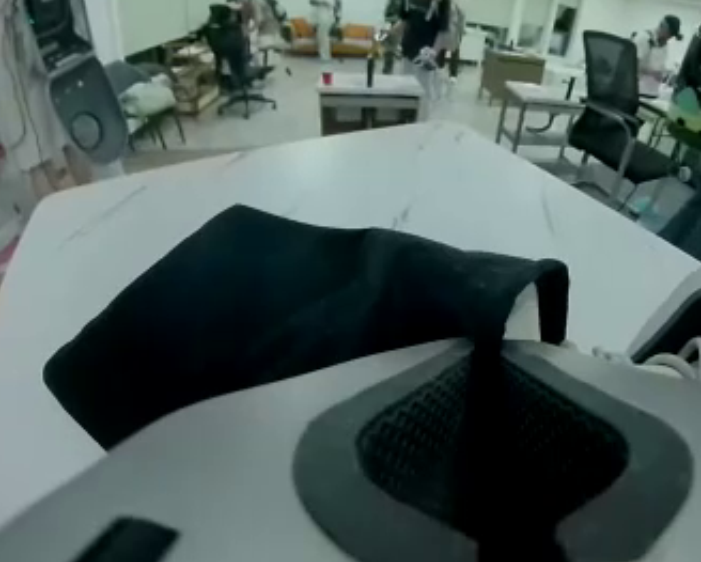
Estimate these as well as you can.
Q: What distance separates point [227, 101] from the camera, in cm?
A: 344.2 cm from the camera.
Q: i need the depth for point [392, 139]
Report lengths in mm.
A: It's roughly 502 mm from the lens.
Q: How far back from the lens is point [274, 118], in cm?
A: Around 320.0 cm.
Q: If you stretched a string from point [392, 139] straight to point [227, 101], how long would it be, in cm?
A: About 371.6 cm, straight-line.
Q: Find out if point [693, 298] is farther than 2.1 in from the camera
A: yes
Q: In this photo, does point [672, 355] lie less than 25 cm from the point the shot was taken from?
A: yes
